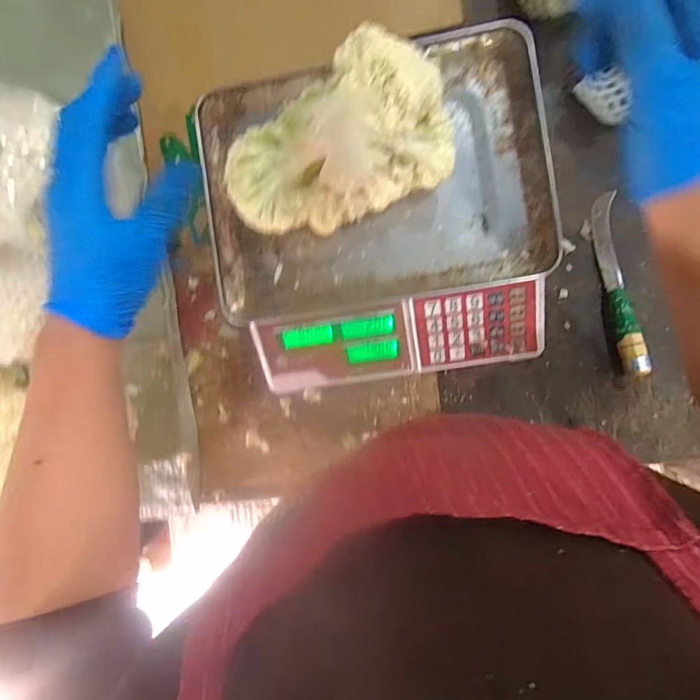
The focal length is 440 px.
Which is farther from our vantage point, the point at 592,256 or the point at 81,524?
the point at 592,256

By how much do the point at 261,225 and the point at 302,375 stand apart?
0.19 m

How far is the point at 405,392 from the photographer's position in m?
0.52

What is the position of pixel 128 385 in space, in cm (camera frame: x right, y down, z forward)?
(-28.0, 4.5, 55.4)

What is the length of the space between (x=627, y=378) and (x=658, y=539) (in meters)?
0.34

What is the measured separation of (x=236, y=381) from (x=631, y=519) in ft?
1.46

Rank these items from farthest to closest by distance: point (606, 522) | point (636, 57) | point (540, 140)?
point (540, 140) > point (636, 57) > point (606, 522)

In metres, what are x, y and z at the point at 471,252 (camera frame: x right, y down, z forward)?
(0.116, -0.093, 0.417)

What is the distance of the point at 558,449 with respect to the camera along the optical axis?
0.817 ft

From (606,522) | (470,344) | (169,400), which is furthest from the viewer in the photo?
(169,400)

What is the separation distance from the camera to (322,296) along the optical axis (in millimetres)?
431

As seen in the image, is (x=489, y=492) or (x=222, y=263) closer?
(x=489, y=492)

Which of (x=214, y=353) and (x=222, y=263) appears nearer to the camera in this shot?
(x=222, y=263)

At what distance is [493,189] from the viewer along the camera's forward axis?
16.35 inches

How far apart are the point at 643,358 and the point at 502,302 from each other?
0.548ft

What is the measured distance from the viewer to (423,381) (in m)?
0.51

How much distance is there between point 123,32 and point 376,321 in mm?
475

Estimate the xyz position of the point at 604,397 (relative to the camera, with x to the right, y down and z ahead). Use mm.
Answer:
(286, 53, 492)

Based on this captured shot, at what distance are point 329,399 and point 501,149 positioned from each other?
322 millimetres

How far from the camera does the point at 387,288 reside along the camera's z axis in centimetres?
42.3

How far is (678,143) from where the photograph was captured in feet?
0.82

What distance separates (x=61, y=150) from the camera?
0.849 feet

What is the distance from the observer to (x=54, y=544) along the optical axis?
0.879 feet
